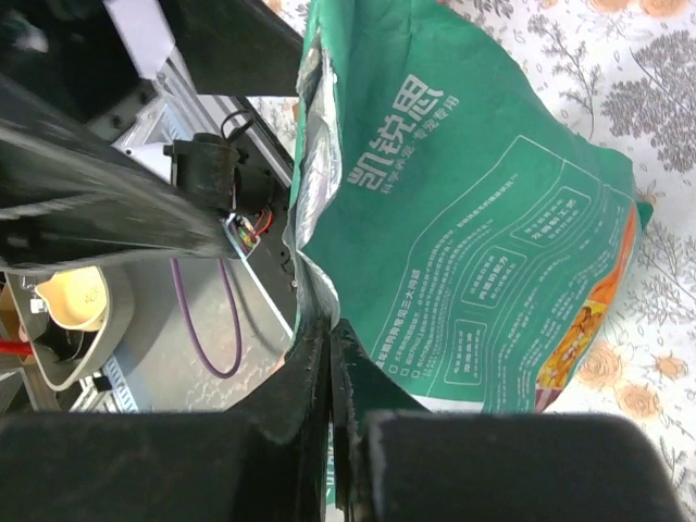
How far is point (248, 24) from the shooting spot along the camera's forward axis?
7.31 inches

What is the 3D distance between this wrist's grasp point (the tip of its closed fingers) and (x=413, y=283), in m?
0.049

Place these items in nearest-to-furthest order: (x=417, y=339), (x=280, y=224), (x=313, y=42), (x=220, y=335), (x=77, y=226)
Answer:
(x=313, y=42) < (x=77, y=226) < (x=417, y=339) < (x=280, y=224) < (x=220, y=335)

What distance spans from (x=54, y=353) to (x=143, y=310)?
0.218 meters

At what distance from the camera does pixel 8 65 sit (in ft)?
0.508

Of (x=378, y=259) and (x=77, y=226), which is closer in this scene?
(x=77, y=226)

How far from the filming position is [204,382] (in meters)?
0.671

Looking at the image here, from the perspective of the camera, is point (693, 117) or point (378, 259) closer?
point (378, 259)

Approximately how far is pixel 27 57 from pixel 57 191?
6.4cm

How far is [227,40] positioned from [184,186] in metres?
0.322

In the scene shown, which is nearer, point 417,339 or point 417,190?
point 417,190

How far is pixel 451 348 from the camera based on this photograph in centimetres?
21.0

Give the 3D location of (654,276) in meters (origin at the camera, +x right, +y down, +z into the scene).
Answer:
(0.252, 0.013, 0.391)

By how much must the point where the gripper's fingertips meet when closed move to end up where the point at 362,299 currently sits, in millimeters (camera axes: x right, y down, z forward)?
(10, -6, 19)

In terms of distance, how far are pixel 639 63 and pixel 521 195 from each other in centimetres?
30.2

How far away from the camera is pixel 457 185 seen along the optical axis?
0.181 metres

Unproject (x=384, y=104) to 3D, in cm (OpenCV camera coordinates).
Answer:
(1.1, -4.9, 15.0)

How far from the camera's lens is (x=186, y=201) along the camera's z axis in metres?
0.131

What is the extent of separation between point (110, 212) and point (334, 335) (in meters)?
0.077

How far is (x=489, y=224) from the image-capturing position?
197 mm

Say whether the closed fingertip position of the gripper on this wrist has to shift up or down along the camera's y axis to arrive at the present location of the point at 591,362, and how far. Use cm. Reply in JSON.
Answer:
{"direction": "down", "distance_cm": 6.8}

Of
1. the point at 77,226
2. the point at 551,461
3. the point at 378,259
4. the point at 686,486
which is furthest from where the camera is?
the point at 686,486

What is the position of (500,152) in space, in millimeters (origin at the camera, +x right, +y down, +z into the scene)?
(58, -41, 182)

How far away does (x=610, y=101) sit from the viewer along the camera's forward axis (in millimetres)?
412

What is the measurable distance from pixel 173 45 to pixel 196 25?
0.69 inches

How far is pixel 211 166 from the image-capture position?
19.53 inches

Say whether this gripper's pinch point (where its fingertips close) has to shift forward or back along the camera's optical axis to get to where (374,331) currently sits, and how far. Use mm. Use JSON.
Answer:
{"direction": "forward", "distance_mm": 28}
